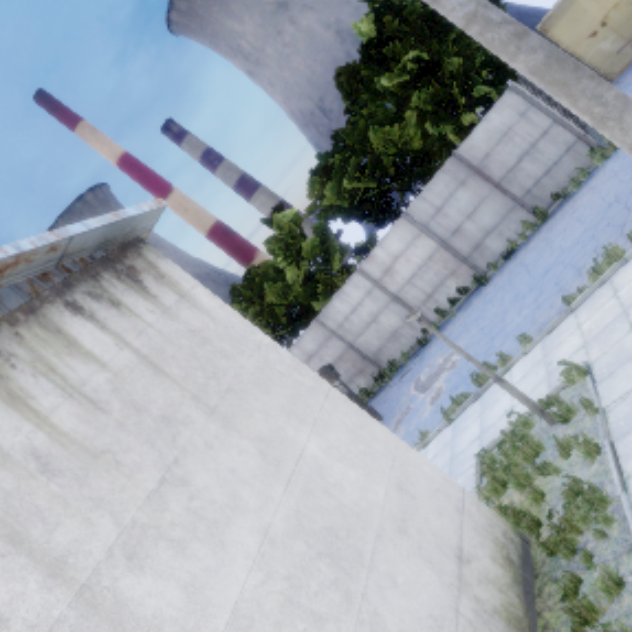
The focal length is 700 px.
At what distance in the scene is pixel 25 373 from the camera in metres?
7.54

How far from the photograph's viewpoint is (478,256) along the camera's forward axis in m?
27.5

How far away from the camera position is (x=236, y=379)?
10.1m

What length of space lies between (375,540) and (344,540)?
58 cm

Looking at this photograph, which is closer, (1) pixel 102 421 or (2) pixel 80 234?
(1) pixel 102 421

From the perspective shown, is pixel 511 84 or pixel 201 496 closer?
pixel 201 496

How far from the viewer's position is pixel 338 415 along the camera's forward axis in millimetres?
11169

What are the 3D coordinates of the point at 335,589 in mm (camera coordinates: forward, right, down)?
(8235, 169, 3143)

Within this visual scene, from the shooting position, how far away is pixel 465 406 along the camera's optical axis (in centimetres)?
1889

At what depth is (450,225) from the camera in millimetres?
27435

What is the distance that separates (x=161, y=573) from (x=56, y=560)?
1121mm

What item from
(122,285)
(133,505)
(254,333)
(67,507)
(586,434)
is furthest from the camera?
(586,434)

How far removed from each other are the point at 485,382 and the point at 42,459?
13735 millimetres

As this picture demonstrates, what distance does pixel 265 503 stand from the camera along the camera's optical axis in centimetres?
855

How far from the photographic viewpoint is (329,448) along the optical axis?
10.3m

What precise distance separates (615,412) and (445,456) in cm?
565

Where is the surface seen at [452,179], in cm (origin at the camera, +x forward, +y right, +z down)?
(2690, 467, -491)

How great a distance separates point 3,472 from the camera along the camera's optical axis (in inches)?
252

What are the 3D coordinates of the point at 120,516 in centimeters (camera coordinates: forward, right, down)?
(695, -202, 206)

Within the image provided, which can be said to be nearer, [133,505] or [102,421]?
[133,505]

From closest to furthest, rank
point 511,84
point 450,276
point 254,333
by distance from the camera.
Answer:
1. point 254,333
2. point 511,84
3. point 450,276

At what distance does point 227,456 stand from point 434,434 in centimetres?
1142

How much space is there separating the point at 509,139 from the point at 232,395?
19156mm
